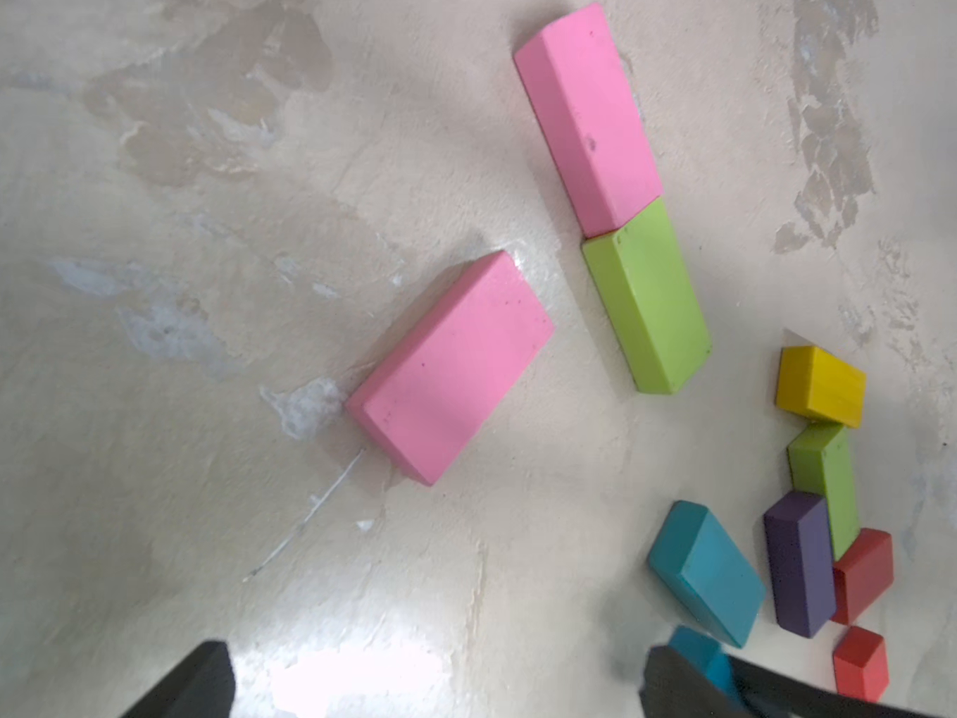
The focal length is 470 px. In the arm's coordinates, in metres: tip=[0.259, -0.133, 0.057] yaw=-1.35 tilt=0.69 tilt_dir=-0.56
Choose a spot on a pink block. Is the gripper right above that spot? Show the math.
Pink block: at (424, 403)
Spot straight below the gripper: (370, 599)
Offset right in the picture: about 0.008 m
Offset up in the picture: about 0.050 m
Picture right, in the arm's axes = (cos(yaw), sin(yaw)) = (cos(-1.35), sin(-1.35)) = (0.219, -0.976)
Picture up, in the arm's axes = (-sin(yaw), cos(yaw)) = (0.976, 0.219)
Move = offset right * picture right + offset up * picture up = 0.008 * (0.219, -0.976) + 0.050 * (0.976, 0.219) = (0.051, 0.003) m
Target = tip + move = (0.259, -0.133) + (0.051, 0.003) = (0.310, -0.130) m
Distance to move = sqrt(0.051^2 + 0.003^2) = 0.051 m
Lined up (within 0.02 m)? 0.051 >= 0.02, so no
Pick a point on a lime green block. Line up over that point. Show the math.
Lime green block: at (636, 262)
Spot straight below the gripper: (370, 599)
Offset right in the picture: about 0.085 m
Offset up in the picture: about 0.094 m
Picture right, in the arm's axes = (cos(yaw), sin(yaw)) = (cos(-1.35), sin(-1.35)) = (0.219, -0.976)
Picture up, in the arm's axes = (-sin(yaw), cos(yaw)) = (0.976, 0.219)
Move = offset right * picture right + offset up * picture up = 0.085 * (0.219, -0.976) + 0.094 * (0.976, 0.219) = (0.110, -0.062) m
Target = tip + move = (0.259, -0.133) + (0.110, -0.062) = (0.369, -0.195) m
Distance to move = sqrt(0.110^2 + (-0.062)^2) = 0.126 m
Lined up already (within 0.02 m)? 0.126 >= 0.02, so no
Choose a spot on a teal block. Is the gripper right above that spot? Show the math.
Teal block: at (697, 561)
Spot straight below the gripper: (370, 599)
Offset right in the picture: about 0.127 m
Offset up in the picture: about -0.007 m, ignoring height (the point only appears above the landing spot because of the viewpoint)
Picture right, in the arm's axes = (cos(yaw), sin(yaw)) = (cos(-1.35), sin(-1.35)) = (0.219, -0.976)
Picture up, in the arm's axes = (-sin(yaw), cos(yaw)) = (0.976, 0.219)
Move = offset right * picture right + offset up * picture up = 0.127 * (0.219, -0.976) + (-0.007) * (0.976, 0.219) = (0.021, -0.125) m
Target = tip + move = (0.259, -0.133) + (0.021, -0.125) = (0.280, -0.258) m
Distance to move = sqrt(0.021^2 + (-0.125)^2) = 0.127 m
Lined up (within 0.02 m)? 0.127 >= 0.02, so no
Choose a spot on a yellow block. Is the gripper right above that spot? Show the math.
Yellow block: at (819, 382)
Spot straight below the gripper: (370, 599)
Offset right in the picture: about 0.217 m
Offset up in the picture: about 0.059 m
Picture right, in the arm's axes = (cos(yaw), sin(yaw)) = (cos(-1.35), sin(-1.35)) = (0.219, -0.976)
Picture up, in the arm's axes = (-sin(yaw), cos(yaw)) = (0.976, 0.219)
Move = offset right * picture right + offset up * picture up = 0.217 * (0.219, -0.976) + 0.059 * (0.976, 0.219) = (0.105, -0.199) m
Target = tip + move = (0.259, -0.133) + (0.105, -0.199) = (0.364, -0.332) m
Distance to move = sqrt(0.105^2 + (-0.199)^2) = 0.225 m
Lined up (within 0.02 m)? 0.225 >= 0.02, so no
